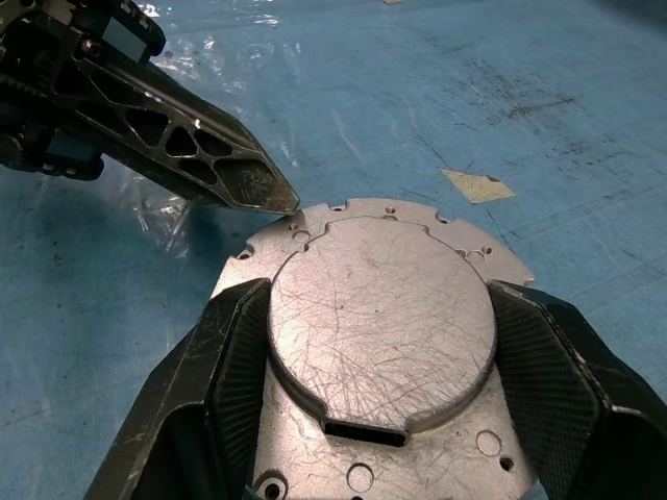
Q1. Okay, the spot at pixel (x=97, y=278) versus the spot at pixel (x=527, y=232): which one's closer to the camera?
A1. The spot at pixel (x=97, y=278).

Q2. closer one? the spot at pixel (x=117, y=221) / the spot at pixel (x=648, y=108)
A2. The spot at pixel (x=117, y=221).

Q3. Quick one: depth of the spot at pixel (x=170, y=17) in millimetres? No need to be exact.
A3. 307 mm.

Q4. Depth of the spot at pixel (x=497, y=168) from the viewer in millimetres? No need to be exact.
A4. 205 mm.

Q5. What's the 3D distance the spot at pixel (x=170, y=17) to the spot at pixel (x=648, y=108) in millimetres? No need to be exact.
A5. 332 mm.

